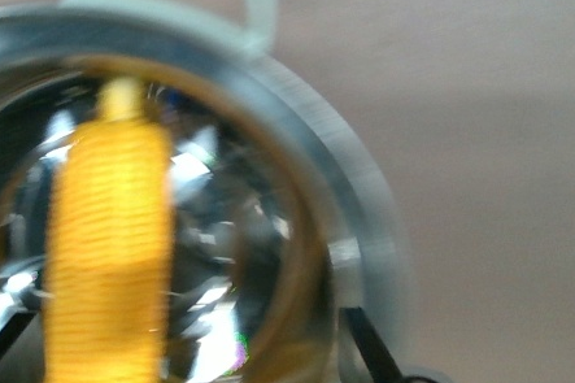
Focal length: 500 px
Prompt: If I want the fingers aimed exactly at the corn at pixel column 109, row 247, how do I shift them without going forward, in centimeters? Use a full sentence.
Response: For the TCP to aim directly at the corn at pixel column 109, row 247, the required in-plane correction is 3.1 centimetres to the left and 1.6 centimetres up.

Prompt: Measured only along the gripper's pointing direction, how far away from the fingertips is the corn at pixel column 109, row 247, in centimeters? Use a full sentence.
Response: Projected onto the approach axis, the distance from the fingertips to the corn at pixel column 109, row 247 comes to 2.0 centimetres.

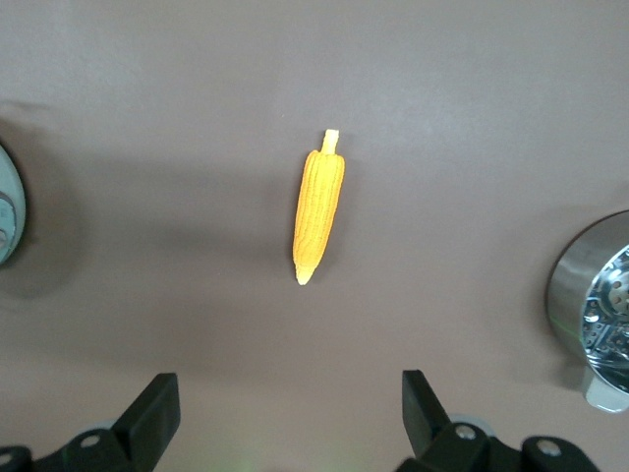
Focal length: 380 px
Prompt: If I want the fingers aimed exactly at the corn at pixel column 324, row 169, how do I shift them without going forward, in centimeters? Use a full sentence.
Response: For the TCP to aim directly at the corn at pixel column 324, row 169, the required in-plane correction is 2.3 centimetres to the right and 10.7 centimetres up.

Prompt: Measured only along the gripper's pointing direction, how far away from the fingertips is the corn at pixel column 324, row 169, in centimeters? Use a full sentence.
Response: Projected onto the approach axis, the distance from the fingertips to the corn at pixel column 324, row 169 comes to 31.4 centimetres.

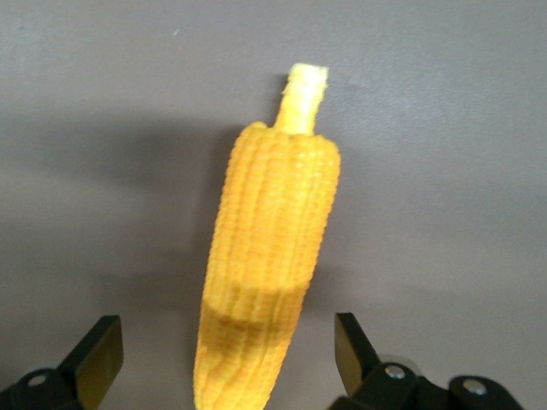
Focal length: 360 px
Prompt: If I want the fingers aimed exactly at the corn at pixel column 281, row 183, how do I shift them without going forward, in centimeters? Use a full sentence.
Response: For the TCP to aim directly at the corn at pixel column 281, row 183, the required in-plane correction is 2.2 centimetres to the right and 6.3 centimetres up.

